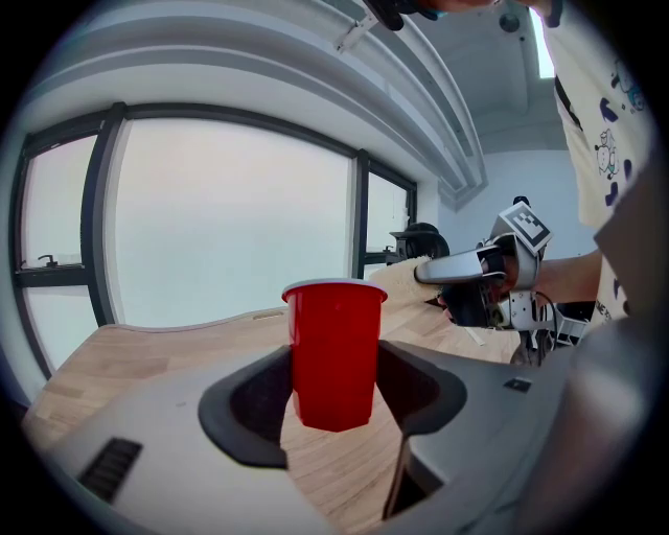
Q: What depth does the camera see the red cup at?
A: Around 70 millimeters.
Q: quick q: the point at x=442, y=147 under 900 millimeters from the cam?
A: No.
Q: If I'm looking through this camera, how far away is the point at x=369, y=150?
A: Around 1096 millimeters.
